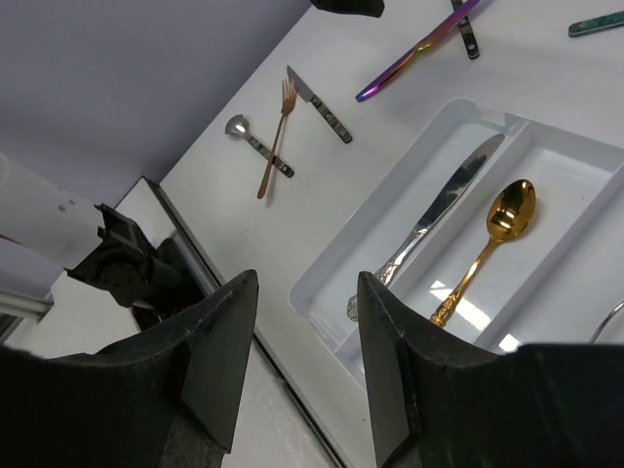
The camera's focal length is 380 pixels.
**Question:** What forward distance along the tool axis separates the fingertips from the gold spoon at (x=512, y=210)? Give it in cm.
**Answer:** Approximately 13 cm

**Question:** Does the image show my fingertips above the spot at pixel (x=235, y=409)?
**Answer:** Yes

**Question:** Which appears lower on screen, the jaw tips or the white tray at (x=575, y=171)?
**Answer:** The jaw tips

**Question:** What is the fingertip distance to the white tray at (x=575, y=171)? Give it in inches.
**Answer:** Approximately 11 in

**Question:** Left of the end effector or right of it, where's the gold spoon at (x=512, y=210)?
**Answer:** Right

